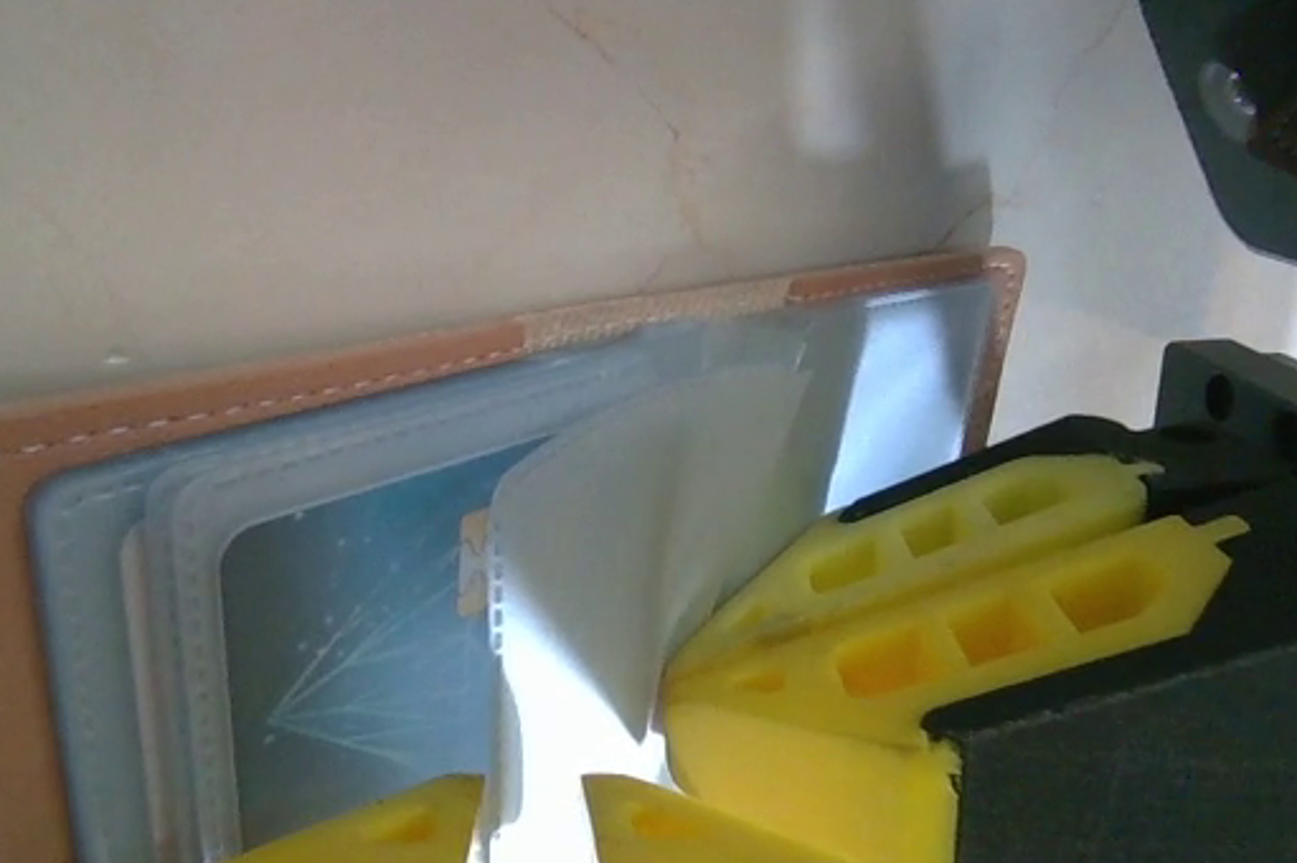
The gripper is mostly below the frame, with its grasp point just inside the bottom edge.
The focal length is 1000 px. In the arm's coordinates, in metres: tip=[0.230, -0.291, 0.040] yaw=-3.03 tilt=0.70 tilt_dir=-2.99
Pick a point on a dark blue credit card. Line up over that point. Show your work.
Dark blue credit card: pixel (338, 658)
Where the gripper would land: (429, 734)
Error right in the picture: about -0.009 m
Error up in the picture: about 0.014 m
Picture right, in the arm's axes = (cos(yaw), sin(yaw)) = (cos(-3.03), sin(-3.03)) = (-0.994, -0.111)
Picture up, in the arm's axes = (-sin(yaw), cos(yaw)) = (0.111, -0.994)
Move = error right * picture right + error up * picture up = -0.009 * (-0.994, -0.111) + 0.014 * (0.111, -0.994) = (0.010, -0.013) m
New position = tip + move = (0.230, -0.291) + (0.010, -0.013) = (0.240, -0.304) m
Distance to move = sqrt(0.010^2 + (-0.013)^2) = 0.016 m
Lined up before moving (within 0.02 m)? 0.016 < 0.02, so yes
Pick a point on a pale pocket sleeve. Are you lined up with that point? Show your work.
Pale pocket sleeve: pixel (658, 506)
Where the gripper would land: (429, 734)
Error right in the picture: about 0.035 m
Error up in the picture: about 0.015 m
Picture right, in the arm's axes = (cos(yaw), sin(yaw)) = (cos(-3.03), sin(-3.03)) = (-0.994, -0.111)
Picture up, in the arm's axes = (-sin(yaw), cos(yaw)) = (0.111, -0.994)
Move = error right * picture right + error up * picture up = 0.035 * (-0.994, -0.111) + 0.015 * (0.111, -0.994) = (-0.033, -0.019) m
New position = tip + move = (0.230, -0.291) + (-0.033, -0.019) = (0.197, -0.310) m
Distance to move = sqrt((-0.033)^2 + (-0.019)^2) = 0.038 m
Lined up (within 0.02 m)? 0.038 >= 0.02, so no
